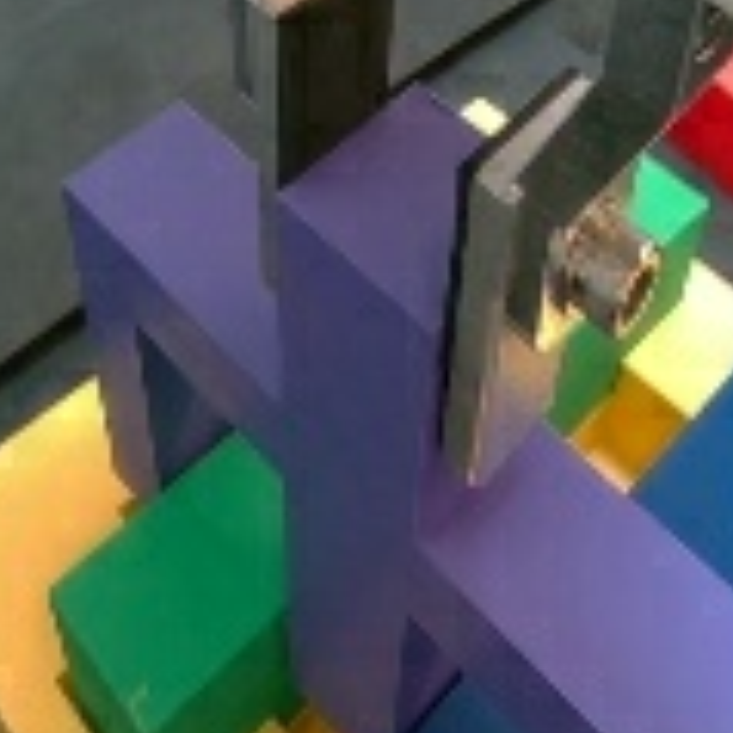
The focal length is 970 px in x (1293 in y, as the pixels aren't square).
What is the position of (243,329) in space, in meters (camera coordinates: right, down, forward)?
(-0.022, -0.005, 0.176)

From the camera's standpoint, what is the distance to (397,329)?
133mm

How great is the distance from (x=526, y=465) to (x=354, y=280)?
4.4cm

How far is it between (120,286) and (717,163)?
0.319 metres

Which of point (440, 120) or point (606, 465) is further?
point (606, 465)

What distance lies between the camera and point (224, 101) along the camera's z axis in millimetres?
403

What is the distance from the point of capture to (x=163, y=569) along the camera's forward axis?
205 mm

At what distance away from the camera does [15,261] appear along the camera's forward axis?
35.0cm

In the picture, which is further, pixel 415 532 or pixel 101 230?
pixel 101 230

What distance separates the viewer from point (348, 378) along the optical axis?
0.480 feet

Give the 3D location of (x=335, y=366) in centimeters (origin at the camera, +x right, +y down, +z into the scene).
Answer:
(-0.5, 0.0, 14.8)

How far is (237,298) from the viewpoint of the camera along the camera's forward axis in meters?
0.180

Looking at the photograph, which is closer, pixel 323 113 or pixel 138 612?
pixel 323 113

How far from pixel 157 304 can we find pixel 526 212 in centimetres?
9.3

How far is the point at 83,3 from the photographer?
373mm

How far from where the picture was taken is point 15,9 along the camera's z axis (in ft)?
1.174

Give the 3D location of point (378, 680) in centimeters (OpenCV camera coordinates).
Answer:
(0.2, 4.5, 18.1)

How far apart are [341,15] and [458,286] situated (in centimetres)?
3.4

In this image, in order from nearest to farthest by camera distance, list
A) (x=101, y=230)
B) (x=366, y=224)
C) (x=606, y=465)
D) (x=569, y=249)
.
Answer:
(x=569, y=249) → (x=366, y=224) → (x=101, y=230) → (x=606, y=465)

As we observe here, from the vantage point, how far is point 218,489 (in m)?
0.218

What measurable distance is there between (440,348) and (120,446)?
0.124m

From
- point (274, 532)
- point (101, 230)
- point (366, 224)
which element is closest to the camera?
point (366, 224)
